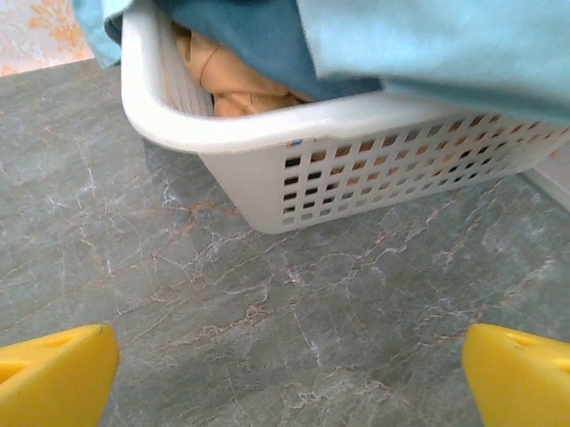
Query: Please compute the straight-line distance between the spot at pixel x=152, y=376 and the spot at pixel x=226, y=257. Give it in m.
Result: ~0.070m
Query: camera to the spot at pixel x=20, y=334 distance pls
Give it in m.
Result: ~0.174m
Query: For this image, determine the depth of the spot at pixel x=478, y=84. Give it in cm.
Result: ~9.5cm
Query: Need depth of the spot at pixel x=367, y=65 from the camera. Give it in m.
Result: ~0.100m
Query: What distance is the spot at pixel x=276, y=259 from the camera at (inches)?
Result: ~7.8in
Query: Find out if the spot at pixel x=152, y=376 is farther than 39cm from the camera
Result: no
